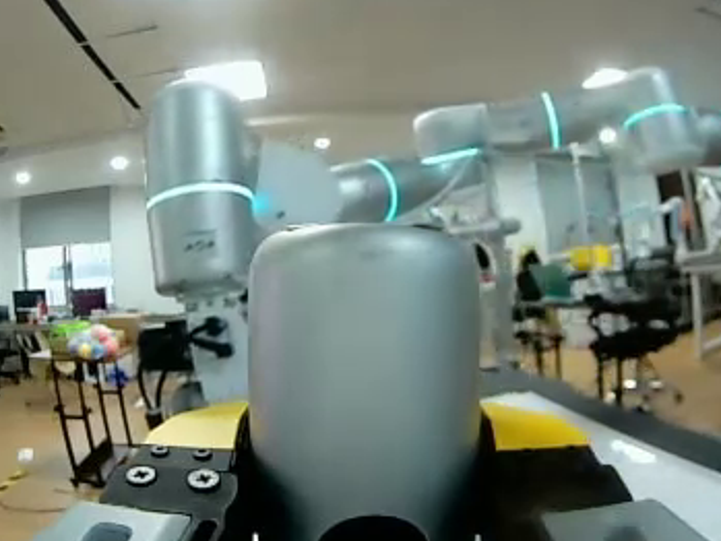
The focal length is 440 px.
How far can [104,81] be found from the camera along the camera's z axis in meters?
2.714

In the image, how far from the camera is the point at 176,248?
332 millimetres

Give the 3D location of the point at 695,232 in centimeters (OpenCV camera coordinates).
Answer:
(452.2, -37.6, 465.5)

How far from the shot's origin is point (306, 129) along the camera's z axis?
14.018 ft

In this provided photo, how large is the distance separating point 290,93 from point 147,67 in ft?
4.362

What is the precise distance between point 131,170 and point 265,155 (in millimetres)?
5240

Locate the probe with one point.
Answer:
(364, 414)

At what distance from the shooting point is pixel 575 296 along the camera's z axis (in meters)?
2.359

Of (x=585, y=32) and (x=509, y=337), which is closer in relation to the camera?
(x=509, y=337)

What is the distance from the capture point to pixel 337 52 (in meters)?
2.959

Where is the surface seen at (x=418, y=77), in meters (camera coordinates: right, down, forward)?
(0.500, -1.667, 3.509)

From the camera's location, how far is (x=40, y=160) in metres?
3.662

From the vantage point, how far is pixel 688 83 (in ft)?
11.415

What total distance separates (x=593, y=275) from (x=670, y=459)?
14.625ft

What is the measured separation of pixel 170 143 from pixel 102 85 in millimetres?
3304

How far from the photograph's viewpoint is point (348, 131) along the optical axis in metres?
4.448

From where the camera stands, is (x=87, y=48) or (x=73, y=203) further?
(x=73, y=203)

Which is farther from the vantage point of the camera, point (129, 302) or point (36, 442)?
point (129, 302)
